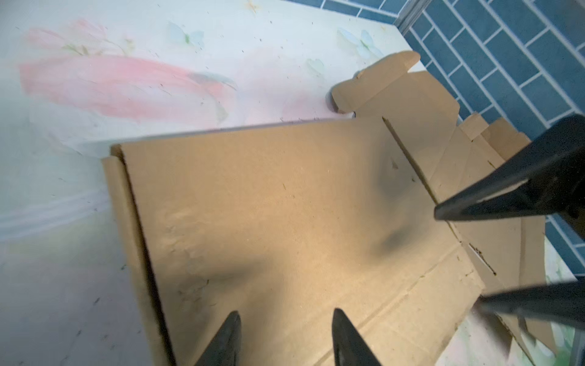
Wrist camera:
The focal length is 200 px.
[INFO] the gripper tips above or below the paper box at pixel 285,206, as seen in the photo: Below.
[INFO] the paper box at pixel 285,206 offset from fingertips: 0.00 m to the right; 0.01 m up; 0.08 m forward.
